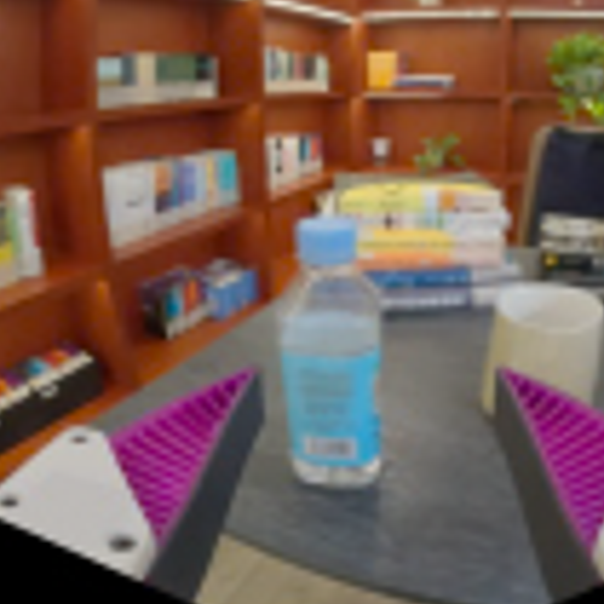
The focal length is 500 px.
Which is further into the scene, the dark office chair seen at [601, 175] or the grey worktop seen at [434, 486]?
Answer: dark office chair
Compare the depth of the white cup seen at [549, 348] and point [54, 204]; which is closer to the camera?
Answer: white cup seen at [549, 348]
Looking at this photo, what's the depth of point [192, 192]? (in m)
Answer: 1.91
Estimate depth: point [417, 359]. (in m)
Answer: 0.44
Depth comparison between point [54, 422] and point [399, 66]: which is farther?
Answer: point [399, 66]
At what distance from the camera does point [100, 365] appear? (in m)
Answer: 1.70
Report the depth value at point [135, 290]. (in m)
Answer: 2.00
